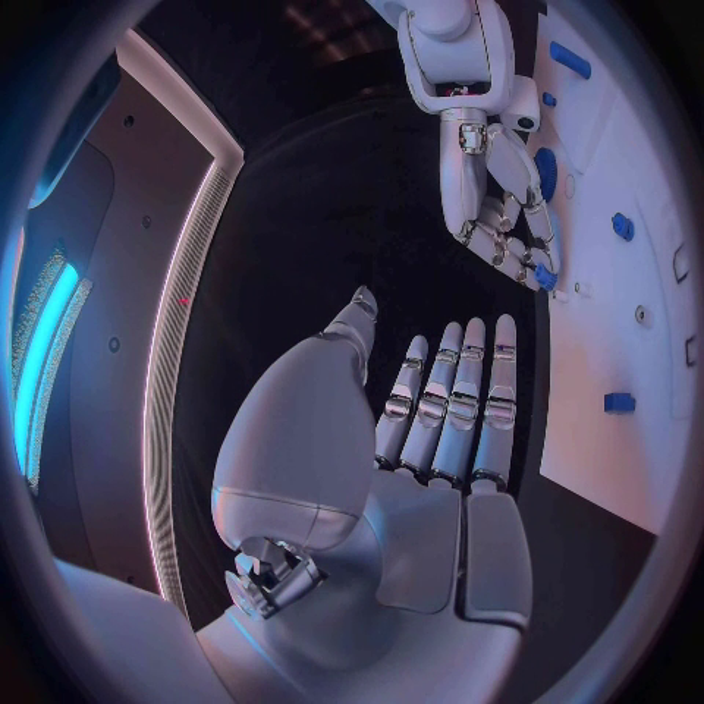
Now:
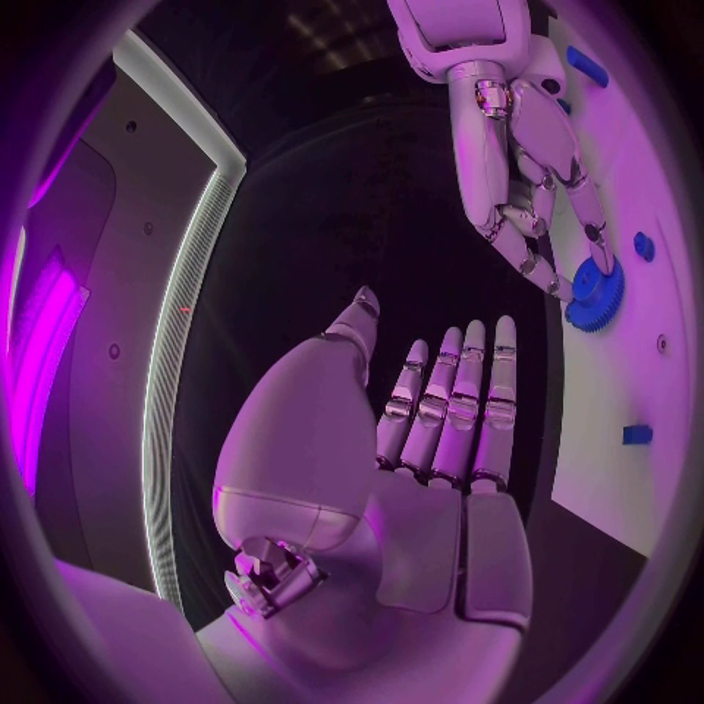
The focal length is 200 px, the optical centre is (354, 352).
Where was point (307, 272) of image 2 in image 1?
[306, 262]
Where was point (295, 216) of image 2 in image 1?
[294, 207]
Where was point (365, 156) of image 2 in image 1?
[364, 148]
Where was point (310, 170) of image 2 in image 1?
[308, 162]
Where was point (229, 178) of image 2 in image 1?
[227, 169]
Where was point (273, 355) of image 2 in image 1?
[273, 345]
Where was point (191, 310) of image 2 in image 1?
[189, 302]
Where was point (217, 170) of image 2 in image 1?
[215, 162]
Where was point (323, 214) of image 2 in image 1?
[321, 206]
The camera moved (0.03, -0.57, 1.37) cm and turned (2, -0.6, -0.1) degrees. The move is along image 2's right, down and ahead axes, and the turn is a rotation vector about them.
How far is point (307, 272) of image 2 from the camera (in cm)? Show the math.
Match in image 1: (306, 262)
Lens distortion: too large to triangulate
Depth ≈ 66.6 cm
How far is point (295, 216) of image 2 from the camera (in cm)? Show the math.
Match in image 1: (294, 207)
Lens distortion: too large to triangulate
Depth ≈ 78.2 cm
